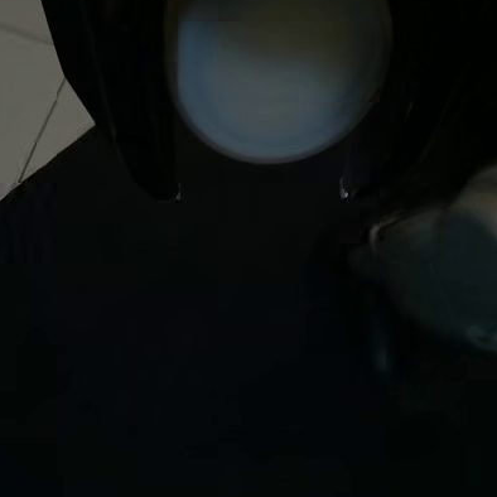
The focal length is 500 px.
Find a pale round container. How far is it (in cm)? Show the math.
Position in the image: (281, 25)
Endpoints: (167, 52), (389, 52)
Size in pixels = 389 − 167 = 222 px
Physical size ≈ 3.6 cm
Distance from the camera = focal length × physical size ÷ size in pixels = 500 × 3.6 ÷ 222 = 8.1 cm
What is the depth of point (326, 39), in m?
0.081
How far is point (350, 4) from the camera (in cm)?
7.7
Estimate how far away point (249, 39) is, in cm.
8.2
